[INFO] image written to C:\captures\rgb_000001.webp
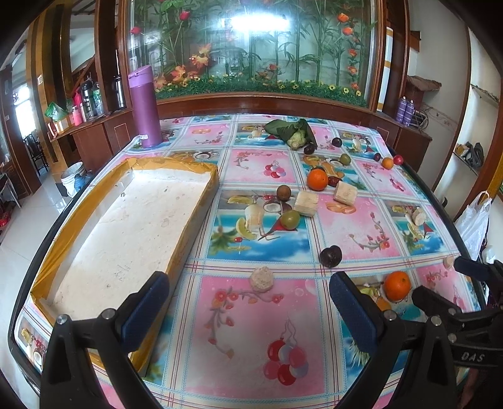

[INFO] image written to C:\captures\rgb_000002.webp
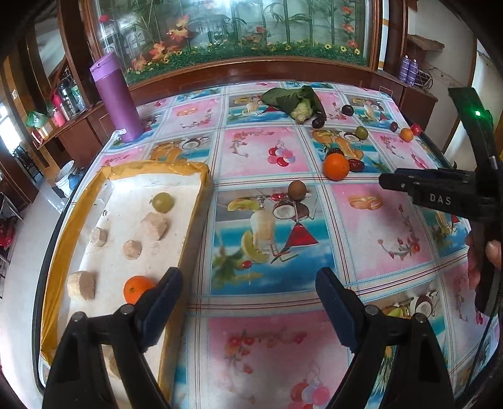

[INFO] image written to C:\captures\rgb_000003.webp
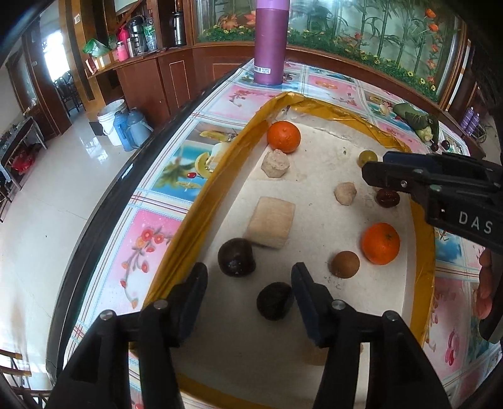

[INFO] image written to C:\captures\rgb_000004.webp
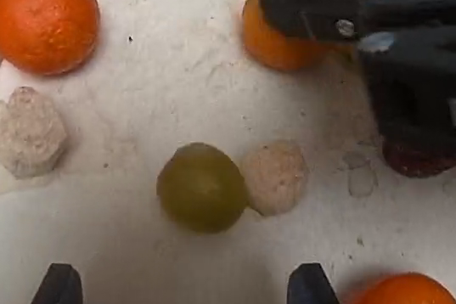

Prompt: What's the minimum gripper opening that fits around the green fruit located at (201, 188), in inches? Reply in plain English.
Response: A grasp on the green fruit located at (201, 188) requires a jaw opening of about 1.0 inches.

